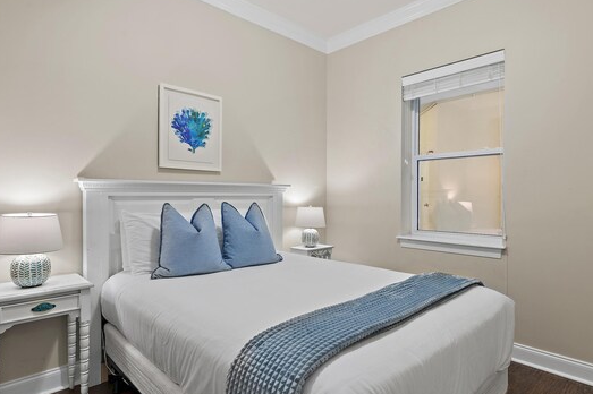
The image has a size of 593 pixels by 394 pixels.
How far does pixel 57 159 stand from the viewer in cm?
233

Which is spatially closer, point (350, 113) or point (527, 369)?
point (527, 369)

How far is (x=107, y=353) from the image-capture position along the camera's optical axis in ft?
7.54

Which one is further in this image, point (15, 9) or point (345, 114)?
point (345, 114)

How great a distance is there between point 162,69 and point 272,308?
211cm

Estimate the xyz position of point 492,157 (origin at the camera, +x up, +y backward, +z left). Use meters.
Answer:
(0.32, -3.05, -1.60)

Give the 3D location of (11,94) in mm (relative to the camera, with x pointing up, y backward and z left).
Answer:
(595, -2181, 1653)

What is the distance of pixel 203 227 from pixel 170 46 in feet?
4.84

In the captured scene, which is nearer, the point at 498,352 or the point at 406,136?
the point at 498,352

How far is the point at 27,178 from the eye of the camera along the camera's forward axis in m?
2.22

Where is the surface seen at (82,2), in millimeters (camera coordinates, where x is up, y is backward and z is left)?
(1258, -2452, 1389)

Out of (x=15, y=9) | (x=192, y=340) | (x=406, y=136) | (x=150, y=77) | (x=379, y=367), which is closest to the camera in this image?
(x=379, y=367)

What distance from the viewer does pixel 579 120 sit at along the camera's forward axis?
2.48 m

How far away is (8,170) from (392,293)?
2.26 meters

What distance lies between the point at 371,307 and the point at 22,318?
1763 millimetres

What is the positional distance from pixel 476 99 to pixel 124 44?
2.80m

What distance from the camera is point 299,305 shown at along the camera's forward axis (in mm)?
1686

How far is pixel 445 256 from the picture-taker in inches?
125

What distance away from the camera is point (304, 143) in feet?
13.0

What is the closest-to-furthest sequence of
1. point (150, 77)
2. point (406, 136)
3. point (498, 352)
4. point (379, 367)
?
1. point (379, 367)
2. point (498, 352)
3. point (150, 77)
4. point (406, 136)

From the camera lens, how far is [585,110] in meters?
2.45

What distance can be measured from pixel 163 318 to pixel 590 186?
2693mm

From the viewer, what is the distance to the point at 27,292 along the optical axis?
6.24ft
